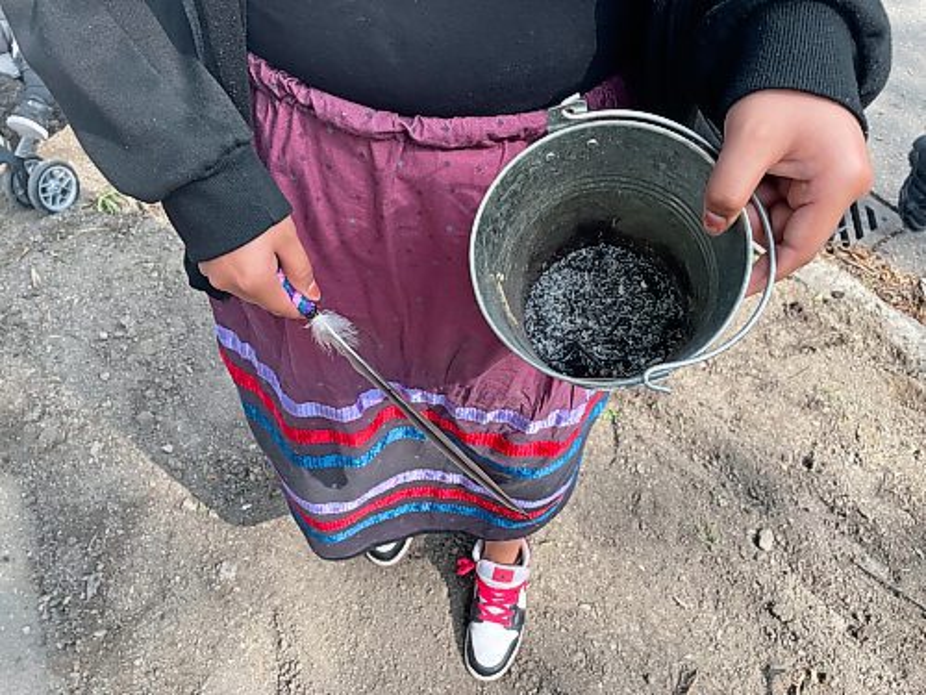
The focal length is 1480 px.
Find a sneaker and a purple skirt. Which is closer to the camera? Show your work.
Sneaker: at (495, 612), depth ≈ 203.4 cm
Purple skirt: at (402, 323), depth ≈ 152.8 cm
Comparison: 152.8 < 203.4
Closer to the camera: purple skirt
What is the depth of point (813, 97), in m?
1.224
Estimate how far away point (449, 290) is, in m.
1.479
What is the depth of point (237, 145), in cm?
129.6
